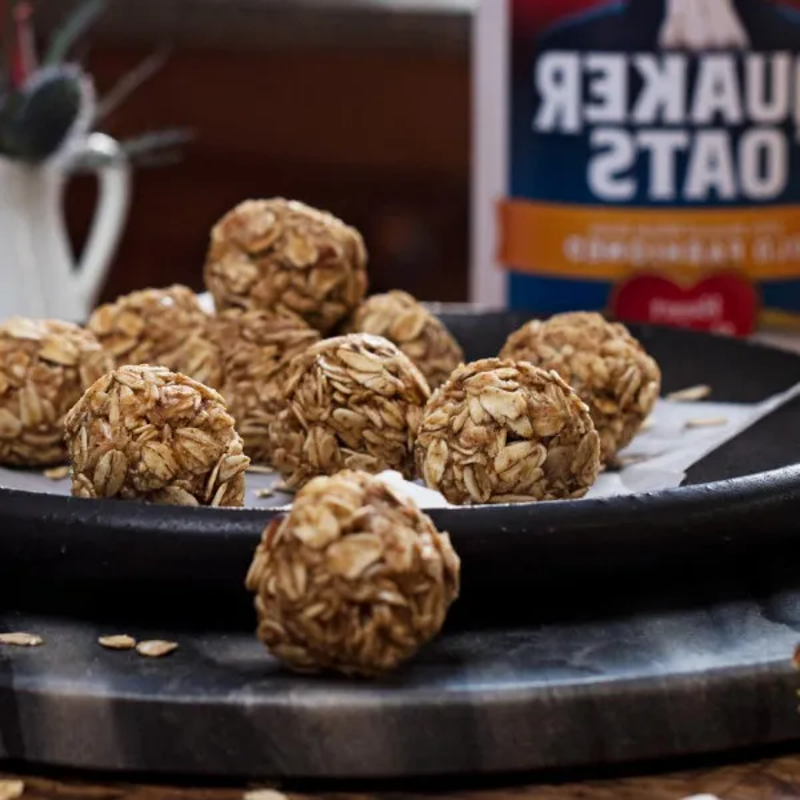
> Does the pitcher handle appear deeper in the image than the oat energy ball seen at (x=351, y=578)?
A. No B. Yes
B
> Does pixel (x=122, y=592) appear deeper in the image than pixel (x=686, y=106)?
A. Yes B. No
B
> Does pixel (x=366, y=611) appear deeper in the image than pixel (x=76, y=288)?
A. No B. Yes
A
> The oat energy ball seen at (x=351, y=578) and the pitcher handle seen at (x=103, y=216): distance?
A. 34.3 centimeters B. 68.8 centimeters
A
